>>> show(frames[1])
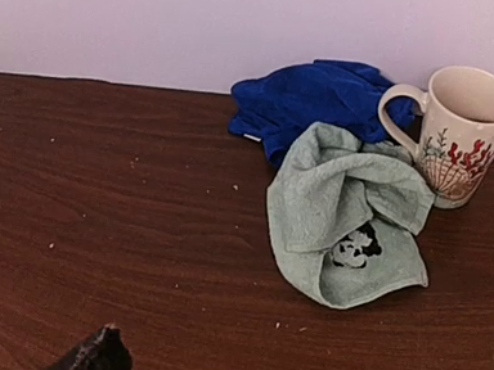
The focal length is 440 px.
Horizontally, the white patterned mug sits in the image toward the right.
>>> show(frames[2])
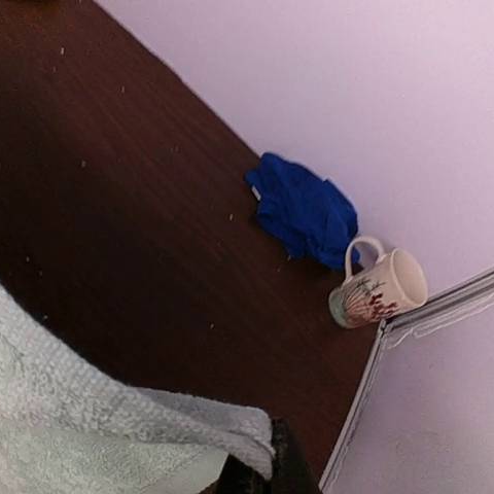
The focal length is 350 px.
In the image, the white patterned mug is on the right.
